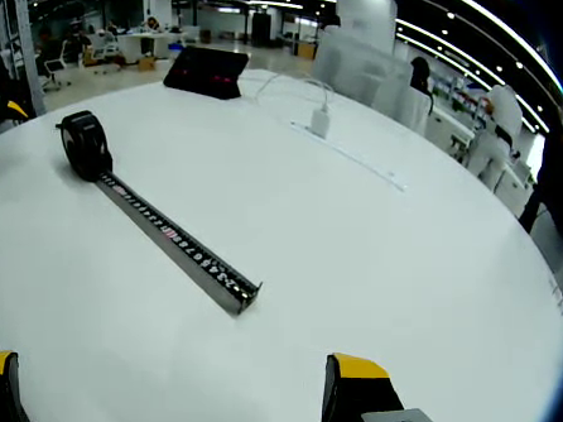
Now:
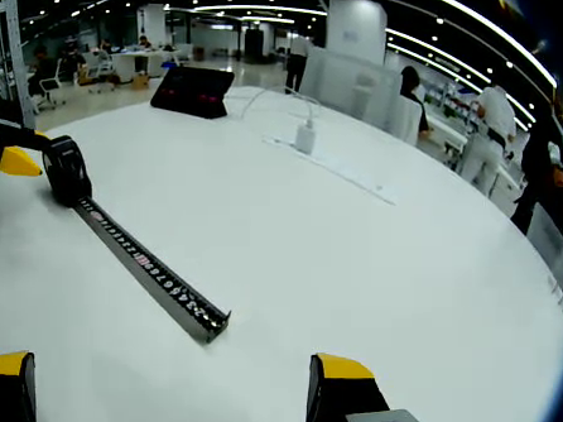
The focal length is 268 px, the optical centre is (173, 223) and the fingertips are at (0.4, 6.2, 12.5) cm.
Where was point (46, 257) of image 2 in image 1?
[66, 230]
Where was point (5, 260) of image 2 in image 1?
[25, 235]
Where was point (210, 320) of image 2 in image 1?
[241, 291]
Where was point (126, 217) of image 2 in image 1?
[150, 192]
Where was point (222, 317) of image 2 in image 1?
[253, 289]
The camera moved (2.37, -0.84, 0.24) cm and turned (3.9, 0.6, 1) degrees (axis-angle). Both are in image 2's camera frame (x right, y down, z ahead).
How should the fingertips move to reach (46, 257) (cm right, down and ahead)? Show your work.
Match in image 1: (66, 230)
Lens distortion: too large to triangulate
Depth ≈ 26.3 cm
Right of the camera ≈ -13.7 cm
Down from the camera ≈ 3.6 cm
Offset = (right, down, depth) - fingertips = (-13.7, 3.6, 26.3) - (0.4, 6.2, 12.5) = (-14.1, -2.6, 13.8) cm
Is that point where the fingertips would close? no
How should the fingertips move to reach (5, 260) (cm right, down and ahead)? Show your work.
Match in image 1: (25, 235)
Lens distortion: too large to triangulate
Depth ≈ 25.9 cm
Right of the camera ≈ -19.0 cm
Down from the camera ≈ 4.3 cm
Offset = (right, down, depth) - fingertips = (-19.0, 4.3, 25.9) - (0.4, 6.2, 12.5) = (-19.4, -1.9, 13.4) cm
Is that point where the fingertips would close? no
